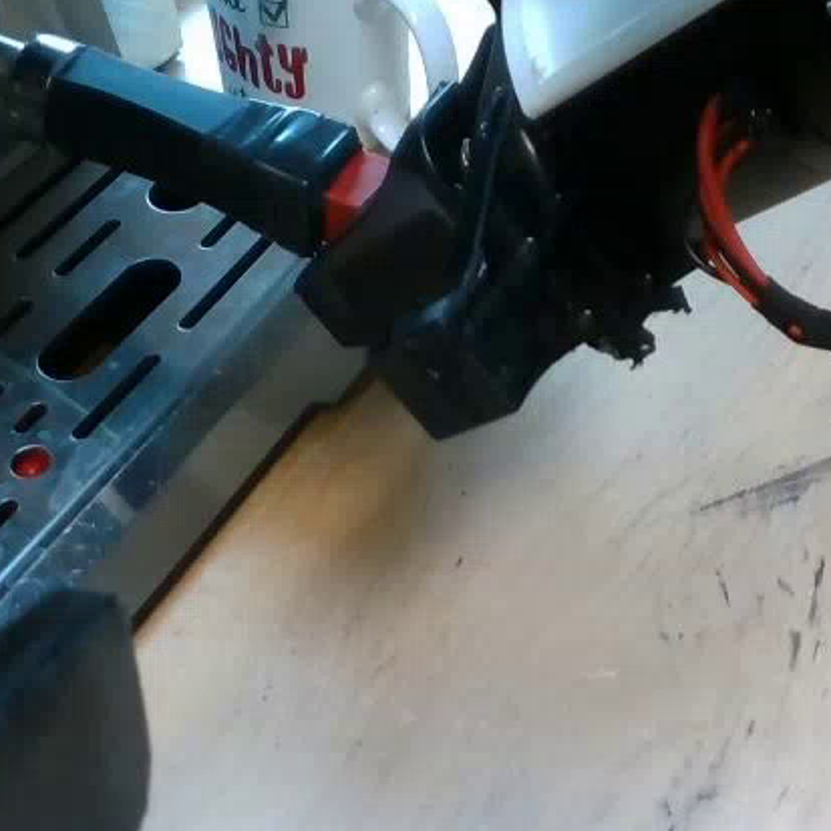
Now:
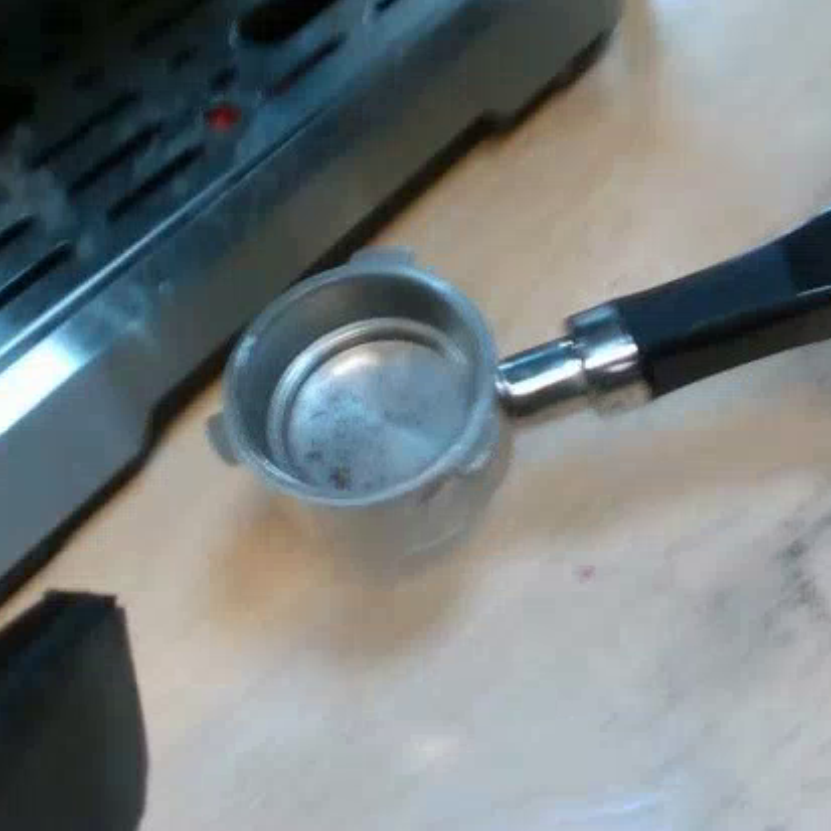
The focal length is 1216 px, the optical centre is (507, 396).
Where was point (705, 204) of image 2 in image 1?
[537, 463]
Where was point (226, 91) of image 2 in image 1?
[35, 435]
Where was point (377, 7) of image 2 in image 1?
[183, 326]
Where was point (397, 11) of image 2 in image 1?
[207, 324]
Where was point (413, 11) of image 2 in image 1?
[224, 321]
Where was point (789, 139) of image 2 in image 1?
[608, 385]
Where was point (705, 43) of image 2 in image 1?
hidden
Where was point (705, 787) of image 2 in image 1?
out of view
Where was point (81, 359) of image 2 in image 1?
out of view
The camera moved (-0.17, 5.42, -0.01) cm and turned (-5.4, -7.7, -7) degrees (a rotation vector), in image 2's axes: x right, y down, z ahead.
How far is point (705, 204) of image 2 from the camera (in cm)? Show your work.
In image 1: (537, 463)
Lens distortion: small
Corrected for the turn = (537, 463) rotated by (5.4, 7.7, 7) degrees = (700, 362)
Disparity in y = 362 - 204 = 158 px
Pixels from centre = 362 - 396 = -34 px
Depth = (focal length × move down - pixels from centre × move ahead) / disparity = (1216 × 5.42 - (-34) × (-0.01)) / 158 = (6590.72 - 0.34) / 158 = 6590.38 / 158 = 41.7 cm
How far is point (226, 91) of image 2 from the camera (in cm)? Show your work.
In image 1: (35, 435)
Lens distortion: small
Corrected for the turn = (35, 435) rotated by (5.4, 7.7, 7) degrees = (219, 275)
Disparity in y = 275 - 91 = 184 px
Pixels from centre = 275 - 396 = -121 px
Depth = (focal length × move down - pixels from centre × move ahead) / disparity = (1216 × 5.42 - (-121) × (-0.01)) / 184 = (6590.72 - 1.21) / 184 = 6589.51 / 184 = 35.8 cm
